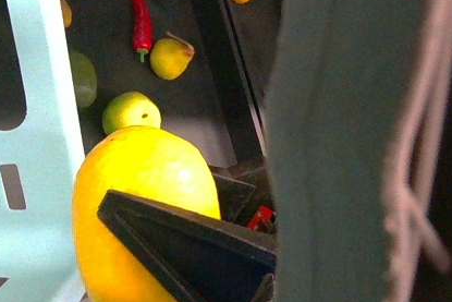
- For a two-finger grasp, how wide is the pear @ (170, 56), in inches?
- Close to 2.6 inches.
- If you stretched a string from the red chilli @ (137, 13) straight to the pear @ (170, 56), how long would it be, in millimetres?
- Roughly 93 millimetres in a straight line.
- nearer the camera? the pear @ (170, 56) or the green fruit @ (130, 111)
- Looks like the green fruit.
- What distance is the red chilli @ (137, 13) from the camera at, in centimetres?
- The camera is 75.4 centimetres from the red chilli @ (137, 13).
